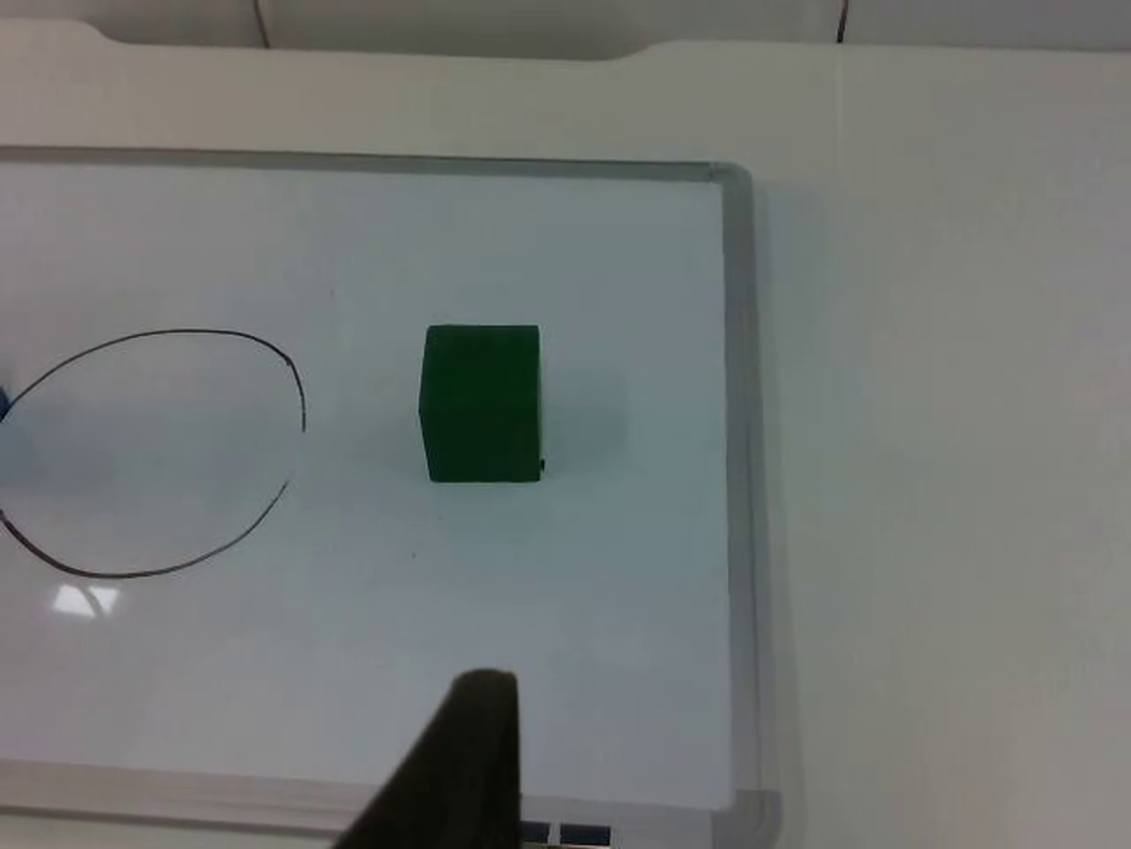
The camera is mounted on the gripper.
Quick check: width of the green cube?
0.048 m
